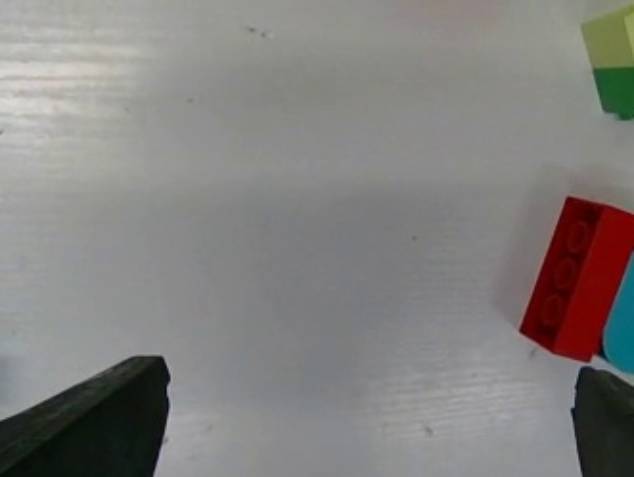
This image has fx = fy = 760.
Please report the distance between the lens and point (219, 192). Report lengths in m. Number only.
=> 0.288
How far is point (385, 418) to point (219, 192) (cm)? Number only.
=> 11.8
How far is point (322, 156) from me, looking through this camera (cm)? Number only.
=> 29.3
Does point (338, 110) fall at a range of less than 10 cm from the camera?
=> Nope.
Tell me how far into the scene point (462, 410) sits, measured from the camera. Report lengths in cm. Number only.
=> 32.4
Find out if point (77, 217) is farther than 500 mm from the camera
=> Nope.
